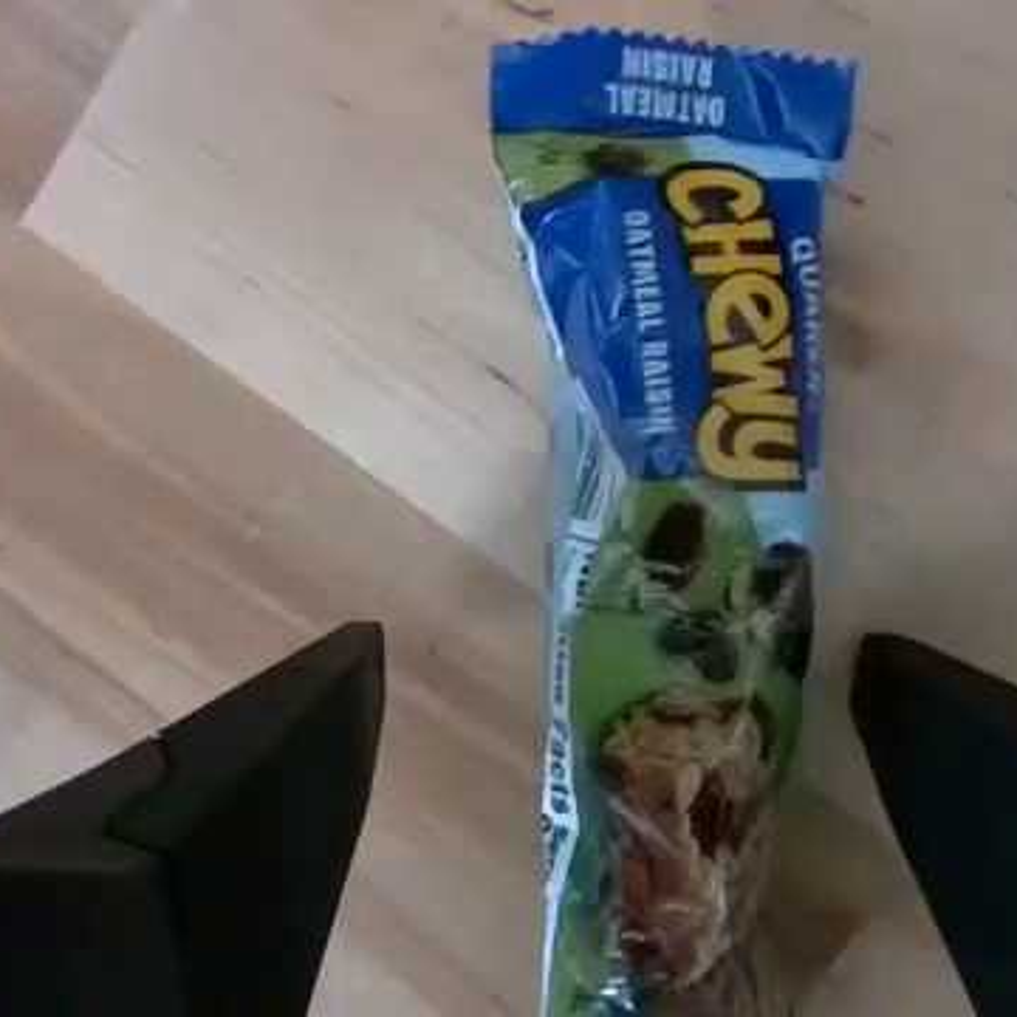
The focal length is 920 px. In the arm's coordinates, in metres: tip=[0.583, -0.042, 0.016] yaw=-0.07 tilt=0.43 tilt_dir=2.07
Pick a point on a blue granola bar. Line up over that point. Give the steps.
Blue granola bar: pixel (685, 538)
Going straight down, the gripper lands at: (646, 676)
Gap right in the image ≈ 0.006 m
Gap up in the image ≈ 0.016 m
Image right, in the arm's axes = (cos(yaw), sin(yaw)) = (cos(-0.07), sin(-0.07)) = (0.998, -0.070)
Image up, in the arm's axes = (-sin(yaw), cos(yaw)) = (0.070, 0.998)
Move = gap right × image right + gap up × image up = 0.006 × (0.998, -0.070) + 0.016 × (0.070, 0.998) = (0.007, 0.016) m
New position = tip + move = (0.583, -0.042) + (0.007, 0.016) = (0.590, -0.026) m
Length of the move = √(0.007² + 0.016²) = 0.017 m
Lined up to begin with (within 0.02 m)? 0.017 < 0.02, so yes
